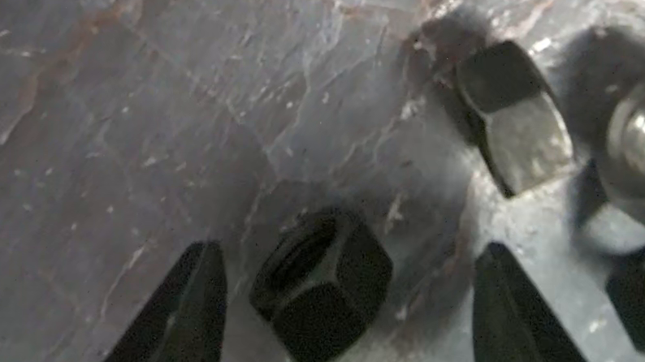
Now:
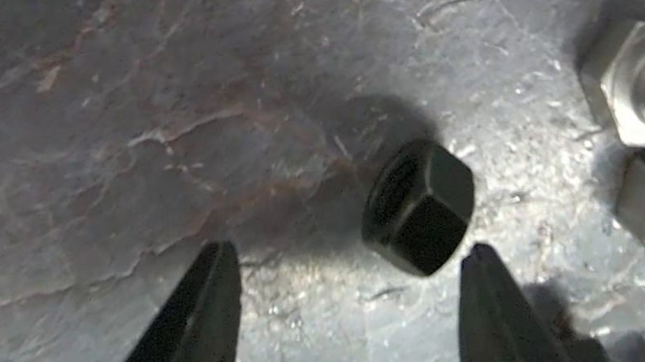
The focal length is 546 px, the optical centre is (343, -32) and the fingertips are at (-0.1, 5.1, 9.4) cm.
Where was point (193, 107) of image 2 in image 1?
out of view
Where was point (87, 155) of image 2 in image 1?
out of view
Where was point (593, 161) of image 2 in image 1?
out of view
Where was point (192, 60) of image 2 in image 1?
out of view
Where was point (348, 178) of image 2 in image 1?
out of view
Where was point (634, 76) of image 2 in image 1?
out of view
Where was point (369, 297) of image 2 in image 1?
[248, 105]
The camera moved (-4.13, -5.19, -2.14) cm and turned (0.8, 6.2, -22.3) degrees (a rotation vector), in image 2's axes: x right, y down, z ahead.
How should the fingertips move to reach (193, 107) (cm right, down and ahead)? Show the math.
Match in image 1: out of view, so can't triangulate
Depth ≈ 11.2 cm
Right of the camera ≈ -3.1 cm
Down from the camera ≈ 2.7 cm
Offset = (right, down, depth) − fingertips = (-3.1, 2.7, 11.2) − (-0.1, 5.1, 9.4) = (-3.0, -2.4, 1.8) cm
Would closing now pinch that exact spot? no
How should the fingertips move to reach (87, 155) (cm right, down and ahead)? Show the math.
Match in image 1: out of view, so can't triangulate
Depth ≈ 11.0 cm
Right of the camera ≈ -5.2 cm
Down from the camera ≈ 3.5 cm
Offset = (right, down, depth) − fingertips = (-5.2, 3.5, 11.0) − (-0.1, 5.1, 9.4) = (-5.1, -1.6, 1.6) cm
Would closing now pinch that exact spot? no
